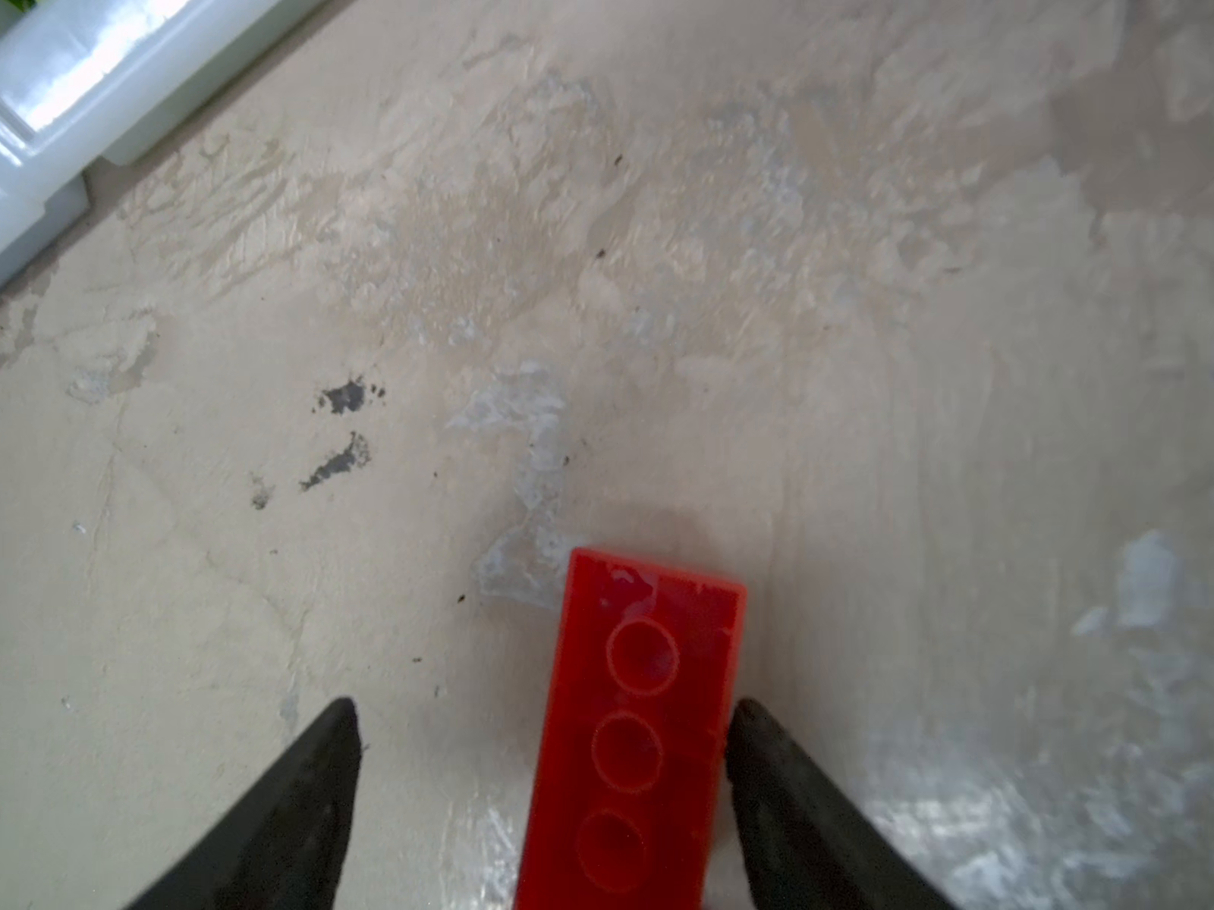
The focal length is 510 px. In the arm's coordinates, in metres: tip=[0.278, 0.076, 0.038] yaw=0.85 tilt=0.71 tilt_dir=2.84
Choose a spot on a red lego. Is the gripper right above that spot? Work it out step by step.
Red lego: pixel (616, 848)
Where the gripper would land: (541, 740)
Error right in the picture ≈ 0.013 m
Error up in the picture ≈ -0.015 m
Picture right, in the arm's axes = (cos(yaw), sin(yaw)) = (cos(0.85), sin(0.85)) = (0.660, 0.751)
Picture up, in the arm's axes = (-sin(yaw), cos(yaw)) = (-0.751, 0.660)
Move = error right × picture right + error up × picture up = 0.013 × (0.660, 0.751) + (-0.015) × (-0.751, 0.660) = (0.020, 0.000) m
Goal = tip + move = (0.278, 0.076) + (0.020, 0.000) = (0.298, 0.076) m
Distance to move = √(0.020² + 0.000²) = 0.02000 m
Lined up (within 0.02 m)? 0.02000 ≥ 0.02, so no
